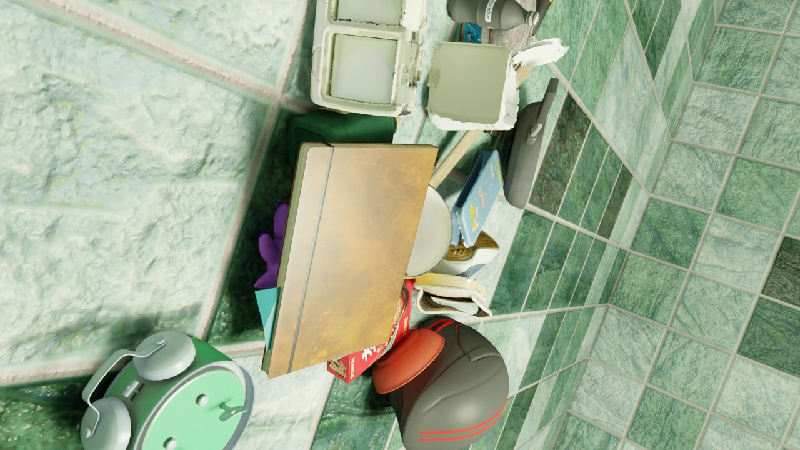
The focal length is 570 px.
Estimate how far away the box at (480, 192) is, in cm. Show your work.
Edge pixels: (498, 151), (452, 244)
Actual size parallel to the image plane ≈ 15.1 cm
Size in pixels = √((498 - 452)² + (244 - 151)²) = 104 px
Distance from the camera = focal length · actual size / size in pixels = 570 · 15.1 / 104 = 82.8 cm
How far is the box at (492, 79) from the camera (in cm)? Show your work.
Edge pixels: (432, 57), (566, 52)
Actual size parallel to the image plane ≈ 16.4 cm
Size in pixels = √((566 - 432)² + (57 - 52)²) = 134 px
Distance from the camera = focal length · actual size / size in pixels = 570 · 16.4 / 134 = 69.8 cm
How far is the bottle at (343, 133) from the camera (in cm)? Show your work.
Edge pixels: (287, 146), (397, 120)
Actual size parallel to the image plane ≈ 11.4 cm
Size in pixels = √((397 - 287)² + (146 - 120)²) = 113 px
Distance from the camera = focal length · actual size / size in pixels = 570 · 11.4 / 113 = 57.5 cm
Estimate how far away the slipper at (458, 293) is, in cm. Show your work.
Edge pixels: (414, 288), (486, 296)
Actual size parallel to the image plane ≈ 10.2 cm
Size in pixels = √((486 - 414)² + (296 - 288)²) = 72 px
Distance from the camera = focal length · actual size / size in pixels = 570 · 10.2 / 72 = 80.8 cm
